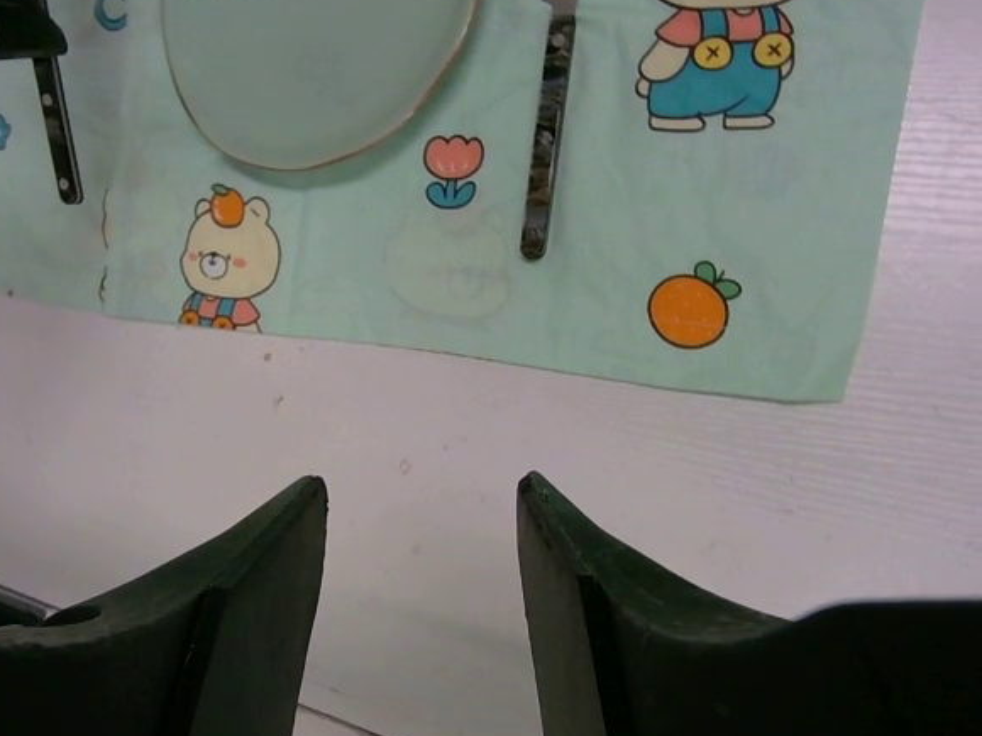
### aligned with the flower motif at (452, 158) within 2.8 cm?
No

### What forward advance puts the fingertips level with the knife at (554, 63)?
24.8 cm

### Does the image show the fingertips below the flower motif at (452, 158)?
Yes

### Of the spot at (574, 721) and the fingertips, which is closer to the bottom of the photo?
The spot at (574, 721)

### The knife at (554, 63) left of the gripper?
No

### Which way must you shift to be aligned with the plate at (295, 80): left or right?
Left

